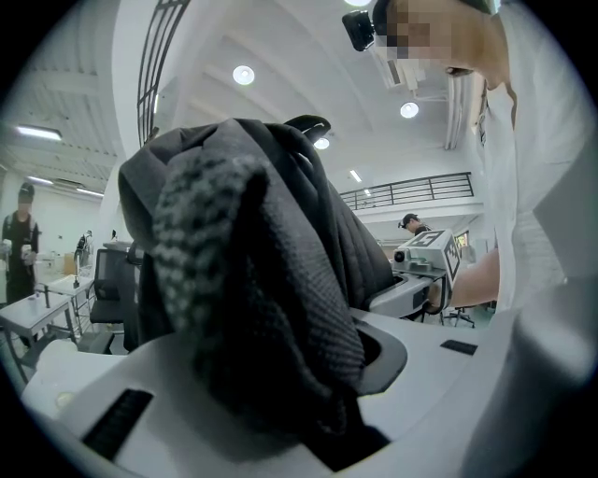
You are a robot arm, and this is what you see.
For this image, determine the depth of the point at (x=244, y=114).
4.03 metres
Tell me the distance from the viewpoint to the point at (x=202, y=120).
3.88 metres
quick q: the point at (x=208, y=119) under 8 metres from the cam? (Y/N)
Y
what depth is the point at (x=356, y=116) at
3.82 metres
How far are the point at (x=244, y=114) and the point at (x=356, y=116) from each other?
4.05 metres
